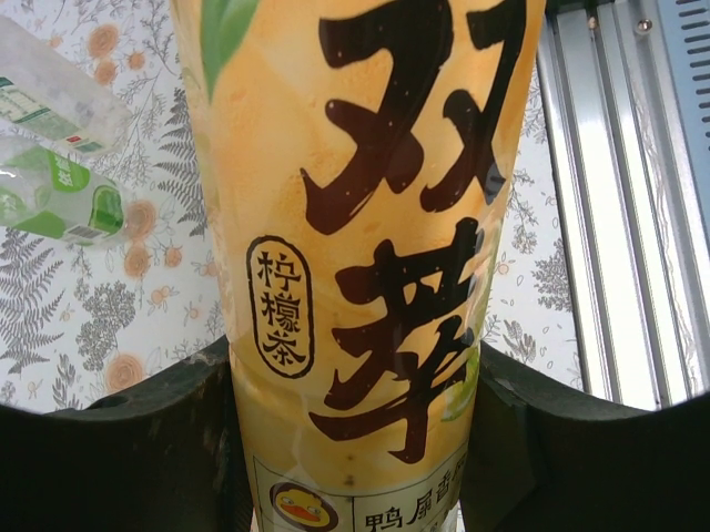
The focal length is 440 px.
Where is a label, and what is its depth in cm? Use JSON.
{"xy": [20, 108], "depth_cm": 35.3}
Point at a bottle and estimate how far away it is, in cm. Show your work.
Pixel: (50, 99)
Edge pixels: (26, 129), (72, 64)
Apparent size = √((72 − 26)² + (129 − 64)²) = 80 px
True size ≈ 7.0 cm
Depth = focal length × true size / apparent size = 440 × 7.0 / 80 = 38.5 cm
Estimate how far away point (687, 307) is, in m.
0.296
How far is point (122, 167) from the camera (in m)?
0.431
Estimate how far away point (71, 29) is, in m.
0.481
